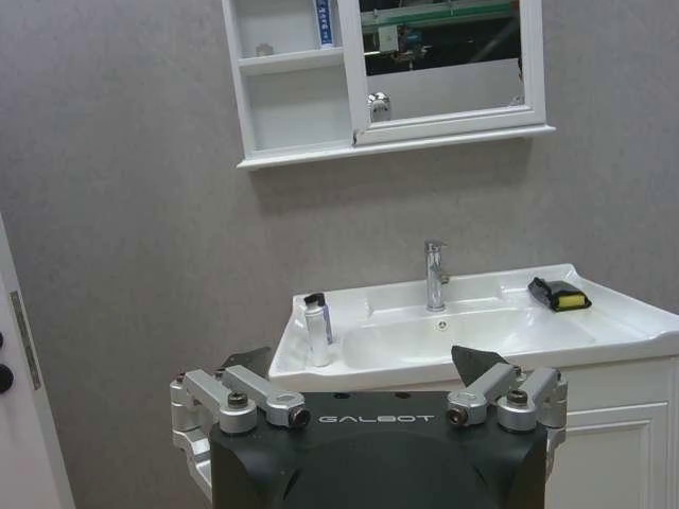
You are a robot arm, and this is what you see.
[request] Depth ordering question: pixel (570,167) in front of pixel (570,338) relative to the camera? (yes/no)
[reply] no
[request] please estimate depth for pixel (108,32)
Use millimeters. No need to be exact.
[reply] 1089 millimeters
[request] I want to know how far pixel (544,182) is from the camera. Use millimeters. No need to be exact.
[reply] 1156 millimeters
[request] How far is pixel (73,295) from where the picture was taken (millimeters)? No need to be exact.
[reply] 1210 millimeters
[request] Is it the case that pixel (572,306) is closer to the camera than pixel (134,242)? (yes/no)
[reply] yes
